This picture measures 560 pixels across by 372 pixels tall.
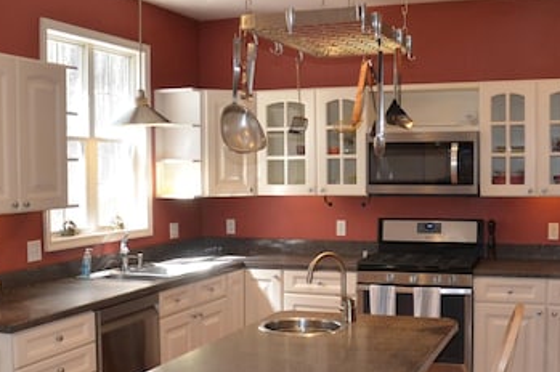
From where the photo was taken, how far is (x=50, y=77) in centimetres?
383

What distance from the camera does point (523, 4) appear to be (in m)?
5.17

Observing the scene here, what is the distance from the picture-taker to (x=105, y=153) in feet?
16.2

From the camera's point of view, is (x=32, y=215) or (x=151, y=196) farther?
(x=151, y=196)

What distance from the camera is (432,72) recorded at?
5.36 metres

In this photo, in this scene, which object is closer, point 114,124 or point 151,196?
point 114,124

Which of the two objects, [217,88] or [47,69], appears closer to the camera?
[47,69]

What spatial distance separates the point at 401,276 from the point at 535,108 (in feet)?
4.35

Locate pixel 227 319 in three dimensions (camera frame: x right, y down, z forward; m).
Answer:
(-0.34, 0.85, 4.98)

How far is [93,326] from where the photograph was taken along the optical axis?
3.67m

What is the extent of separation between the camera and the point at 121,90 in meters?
5.08

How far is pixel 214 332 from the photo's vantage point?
4.80 m

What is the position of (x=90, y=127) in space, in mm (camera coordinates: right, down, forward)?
(-1127, -348, 4695)

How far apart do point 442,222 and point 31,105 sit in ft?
9.37

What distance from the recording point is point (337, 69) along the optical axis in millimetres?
5659

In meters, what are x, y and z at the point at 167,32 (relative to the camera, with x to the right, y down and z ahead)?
(-0.79, -1.07, 5.55)

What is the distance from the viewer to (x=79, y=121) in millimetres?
4645

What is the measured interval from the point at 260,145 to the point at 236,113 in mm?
137

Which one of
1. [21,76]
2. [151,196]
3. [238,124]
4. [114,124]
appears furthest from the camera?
[151,196]

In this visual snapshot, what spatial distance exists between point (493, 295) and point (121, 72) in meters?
2.71

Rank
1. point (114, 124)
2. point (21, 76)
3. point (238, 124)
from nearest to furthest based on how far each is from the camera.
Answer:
point (238, 124) < point (21, 76) < point (114, 124)

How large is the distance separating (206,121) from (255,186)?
0.59 metres

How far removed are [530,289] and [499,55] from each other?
1597 mm
